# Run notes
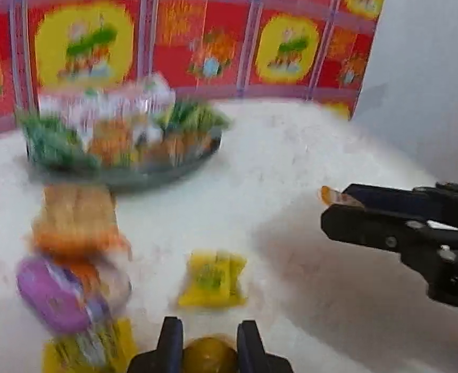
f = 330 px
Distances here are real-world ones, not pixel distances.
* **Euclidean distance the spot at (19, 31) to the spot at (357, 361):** 41 cm.
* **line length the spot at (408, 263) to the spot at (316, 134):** 28 cm.
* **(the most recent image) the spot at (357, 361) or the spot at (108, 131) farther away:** The spot at (108, 131).
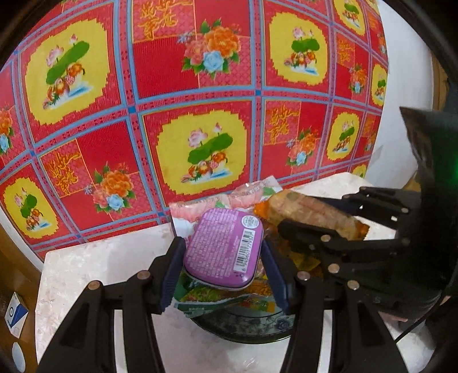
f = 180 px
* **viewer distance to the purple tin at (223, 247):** 11 cm.
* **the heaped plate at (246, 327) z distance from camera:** 12 cm.
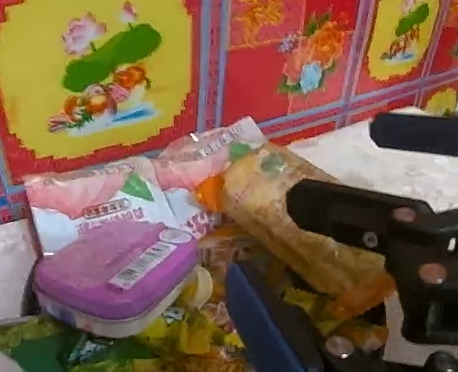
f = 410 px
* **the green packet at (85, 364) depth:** 12 cm.
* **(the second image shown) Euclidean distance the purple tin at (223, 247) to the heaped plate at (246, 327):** 8 cm.
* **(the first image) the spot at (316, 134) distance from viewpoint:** 38 cm.
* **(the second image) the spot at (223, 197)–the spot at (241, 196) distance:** 2 cm.
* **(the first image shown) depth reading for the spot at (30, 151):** 21 cm.
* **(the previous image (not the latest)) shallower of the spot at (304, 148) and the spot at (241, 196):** The spot at (241, 196).
